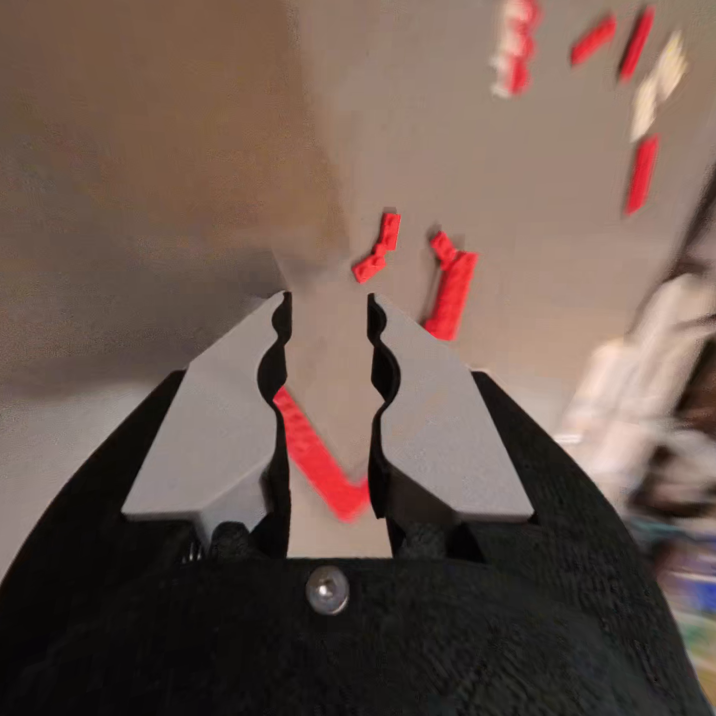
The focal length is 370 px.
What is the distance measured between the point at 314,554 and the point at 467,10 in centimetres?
27.9

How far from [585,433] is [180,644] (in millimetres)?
439

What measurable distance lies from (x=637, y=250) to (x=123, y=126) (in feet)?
1.213

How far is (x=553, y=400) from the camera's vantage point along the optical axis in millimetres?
336

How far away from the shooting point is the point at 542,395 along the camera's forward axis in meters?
0.321

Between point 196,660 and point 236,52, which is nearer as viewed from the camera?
point 196,660

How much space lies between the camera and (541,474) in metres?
0.074

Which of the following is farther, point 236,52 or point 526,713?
point 236,52

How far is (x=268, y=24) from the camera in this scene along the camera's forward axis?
0.107m

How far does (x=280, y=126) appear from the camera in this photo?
0.403 feet

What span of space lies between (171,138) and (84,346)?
0.238ft

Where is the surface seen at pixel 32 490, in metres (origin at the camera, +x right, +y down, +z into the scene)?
(-0.114, 0.045, 0.126)

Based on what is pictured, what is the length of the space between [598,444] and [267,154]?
0.451 metres

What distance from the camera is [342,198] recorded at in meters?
0.148

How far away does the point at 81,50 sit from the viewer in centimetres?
8.6

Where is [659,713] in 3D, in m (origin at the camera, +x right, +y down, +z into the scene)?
(0.033, 0.039, 0.047)

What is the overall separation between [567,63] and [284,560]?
25.4 cm

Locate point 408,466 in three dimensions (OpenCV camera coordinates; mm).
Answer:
(9, 20, 74)

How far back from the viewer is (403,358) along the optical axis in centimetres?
10.1

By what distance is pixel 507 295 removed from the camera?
0.789 feet

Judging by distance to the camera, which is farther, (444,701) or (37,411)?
(37,411)
